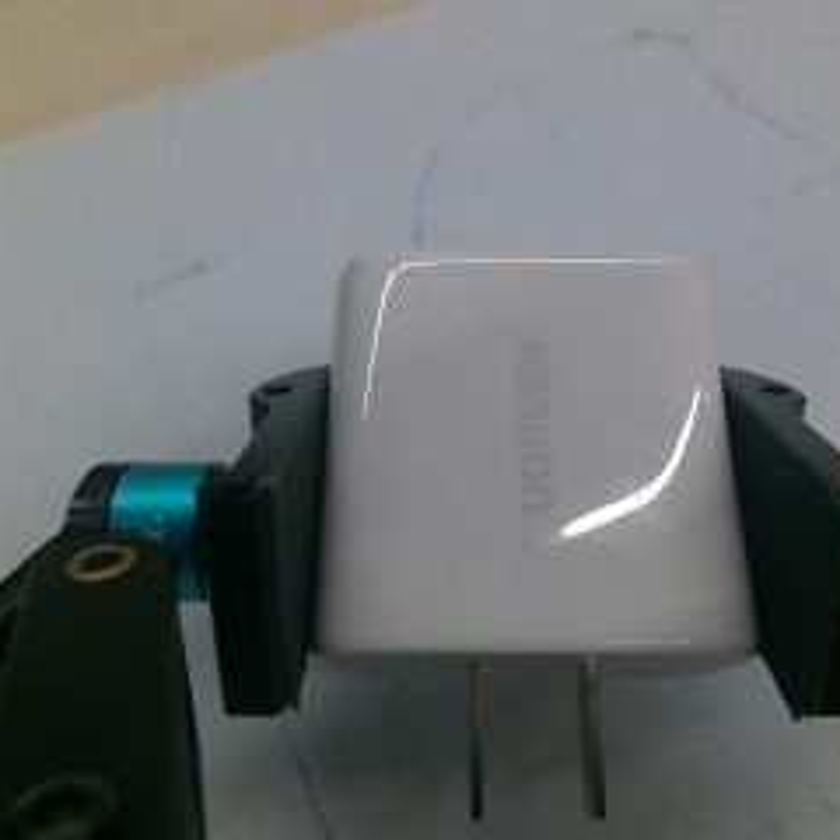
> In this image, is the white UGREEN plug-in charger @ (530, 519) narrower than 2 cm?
No.
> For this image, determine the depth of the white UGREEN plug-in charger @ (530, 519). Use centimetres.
Maybe 8.5 cm.
